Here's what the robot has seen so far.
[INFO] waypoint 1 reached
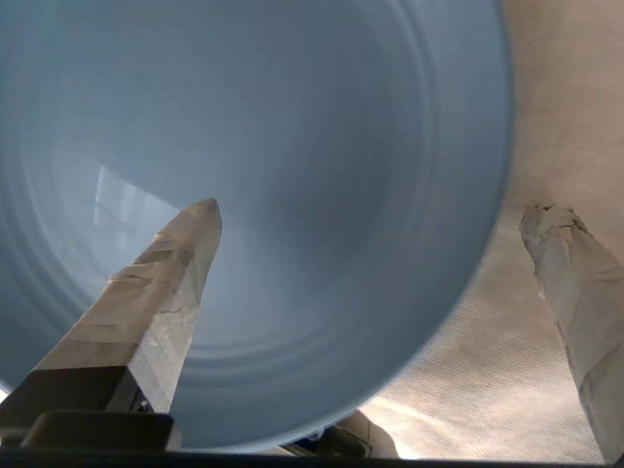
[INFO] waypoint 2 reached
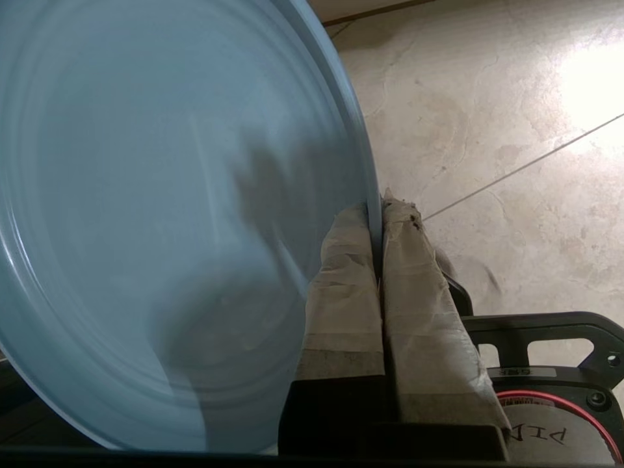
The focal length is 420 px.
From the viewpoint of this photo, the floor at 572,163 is 57.4 cm away.
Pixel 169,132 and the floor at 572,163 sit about 59.0 cm from each other.
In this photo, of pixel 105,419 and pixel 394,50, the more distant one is pixel 394,50.
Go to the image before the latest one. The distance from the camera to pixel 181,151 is 14.9 cm.
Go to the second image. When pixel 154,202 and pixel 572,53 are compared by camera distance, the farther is pixel 572,53.
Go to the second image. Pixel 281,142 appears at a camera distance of 15.6 cm.
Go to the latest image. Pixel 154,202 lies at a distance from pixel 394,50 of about 56.1 cm.
